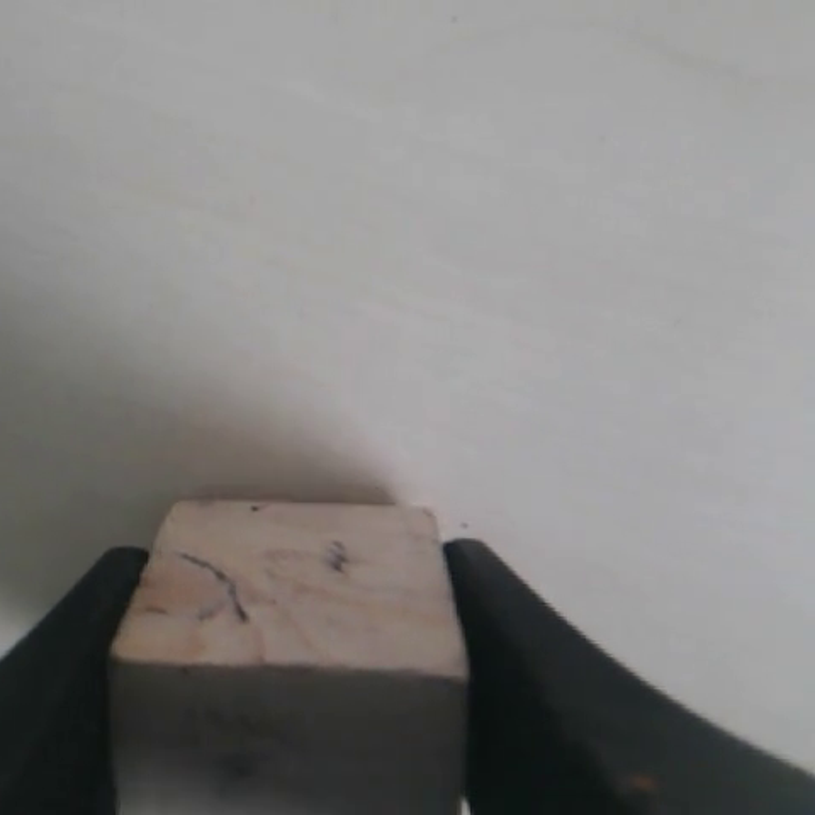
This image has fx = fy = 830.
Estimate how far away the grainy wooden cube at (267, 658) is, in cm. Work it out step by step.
Real size ≈ 3.7 cm
Edge pixels: (112, 658), (466, 658)
Size in pixels = 466 - 112 = 354 px
Distance = focal length × real size / size in pixels = 830 × 3.7 / 354 = 8.7 cm
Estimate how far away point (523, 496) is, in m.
0.130
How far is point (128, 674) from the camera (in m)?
0.088
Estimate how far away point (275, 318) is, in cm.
12.4
